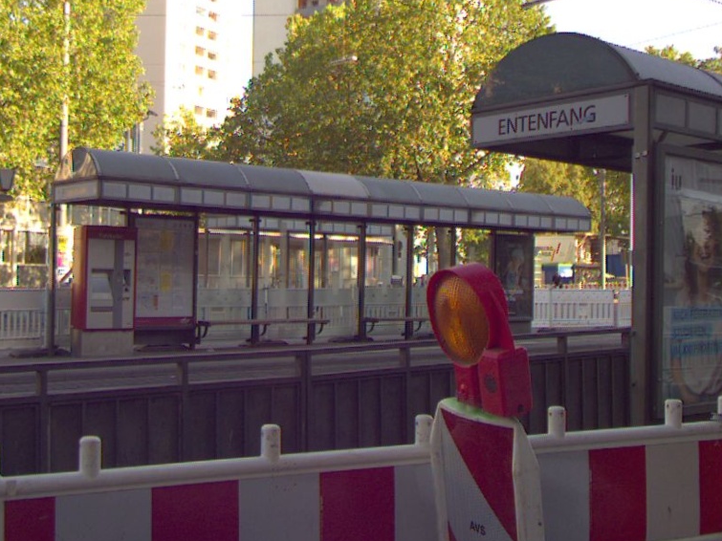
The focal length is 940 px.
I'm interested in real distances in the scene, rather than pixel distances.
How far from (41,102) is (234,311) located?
22.3 m

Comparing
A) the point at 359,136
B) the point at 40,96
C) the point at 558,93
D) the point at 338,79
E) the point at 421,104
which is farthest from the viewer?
the point at 338,79

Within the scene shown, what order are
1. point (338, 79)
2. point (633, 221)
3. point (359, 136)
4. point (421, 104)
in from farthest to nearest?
point (338, 79) > point (359, 136) > point (421, 104) > point (633, 221)

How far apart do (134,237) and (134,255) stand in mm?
292

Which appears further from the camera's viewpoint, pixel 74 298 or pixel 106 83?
pixel 106 83

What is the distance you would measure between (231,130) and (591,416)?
48.2m

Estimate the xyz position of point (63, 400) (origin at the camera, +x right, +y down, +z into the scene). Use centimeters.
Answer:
(-316, 134, 976)

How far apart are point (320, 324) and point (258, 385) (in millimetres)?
13826

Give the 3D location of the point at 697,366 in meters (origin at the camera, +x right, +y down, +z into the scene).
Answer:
(2.48, 0.69, 7.31)

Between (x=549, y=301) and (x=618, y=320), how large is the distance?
17.2 m

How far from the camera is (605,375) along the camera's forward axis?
661 cm

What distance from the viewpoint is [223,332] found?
1682 cm

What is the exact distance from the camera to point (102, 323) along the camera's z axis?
14346mm

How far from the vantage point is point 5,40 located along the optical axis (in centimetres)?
3210

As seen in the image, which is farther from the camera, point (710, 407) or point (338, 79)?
point (338, 79)

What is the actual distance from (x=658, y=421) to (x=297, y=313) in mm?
10672

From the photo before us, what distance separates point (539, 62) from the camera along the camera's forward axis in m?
7.40

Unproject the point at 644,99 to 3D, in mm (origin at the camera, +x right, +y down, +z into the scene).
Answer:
(1968, -1158, 6842)

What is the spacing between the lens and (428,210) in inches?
698

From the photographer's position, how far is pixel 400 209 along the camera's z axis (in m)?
17.3

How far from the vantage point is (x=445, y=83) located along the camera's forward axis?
147 feet

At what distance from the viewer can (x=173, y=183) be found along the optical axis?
14.0m

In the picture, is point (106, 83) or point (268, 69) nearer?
point (106, 83)
